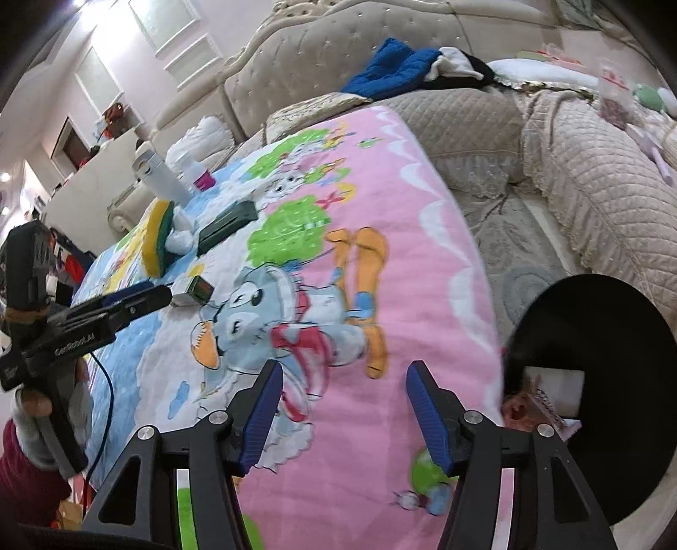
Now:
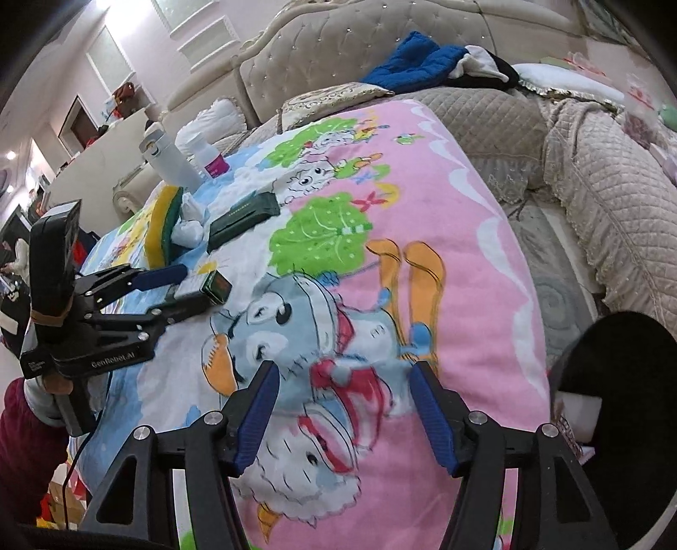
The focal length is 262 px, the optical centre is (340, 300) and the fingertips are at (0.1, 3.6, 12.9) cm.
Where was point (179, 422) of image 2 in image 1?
[171, 398]
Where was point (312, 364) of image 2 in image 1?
[271, 328]
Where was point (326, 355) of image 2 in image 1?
[284, 322]
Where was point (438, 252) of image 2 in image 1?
[383, 233]
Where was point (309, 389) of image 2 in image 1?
[271, 349]
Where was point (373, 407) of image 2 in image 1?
[320, 358]
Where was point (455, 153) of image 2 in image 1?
[411, 150]
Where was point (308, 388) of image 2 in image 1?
[270, 349]
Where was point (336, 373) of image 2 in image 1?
[290, 333]
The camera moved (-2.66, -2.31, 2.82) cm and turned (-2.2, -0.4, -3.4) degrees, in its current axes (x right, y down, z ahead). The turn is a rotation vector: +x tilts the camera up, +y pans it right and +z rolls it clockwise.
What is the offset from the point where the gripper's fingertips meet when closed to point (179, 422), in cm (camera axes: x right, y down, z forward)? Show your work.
Match in image 1: (171, 398)
Lens distortion: too large to triangulate
Depth: about 14.9 cm
Right of the camera: about -11.7 cm
Down from the camera: about 8.8 cm
From the fingertips = (right, down, depth) - fingertips = (-11.7, 8.8, 14.9) - (0.1, 3.6, 12.9) = (-11.8, 5.2, 2.0) cm
Between the fingers? no
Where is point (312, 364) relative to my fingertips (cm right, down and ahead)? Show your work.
Match in image 1: (271, 328)
Lens distortion: small
Without the rotation = (271, 328) rotated by (2.2, 0.4, 3.4) degrees = (272, 314)
Shift in y = 314 - 364 = -50 px
Pixels from centre = 314 - 300 = 14 px
Depth = (focal length * move down - pixels from centre * move ahead) / shift = (262 * (-2.31) - 14 * 2.82) / (-50) = (-605.22 - 39.48) / (-50) = -644.7 / (-50) = 12.9 cm
Right of the camera = (x - centre x) * depth / focal length = (312 - 340) * 12.9 / 262 = -1.4 cm
Down from the camera = (y - centre y) * depth / focal length = (364 - 300) * 12.9 / 262 = 3.2 cm
From the fingertips = (right, down, depth) - fingertips = (-1.4, 3.2, 12.9) - (0.1, 3.6, 12.9) = (-1.5, -0.4, 0.0) cm
Between the fingers? yes
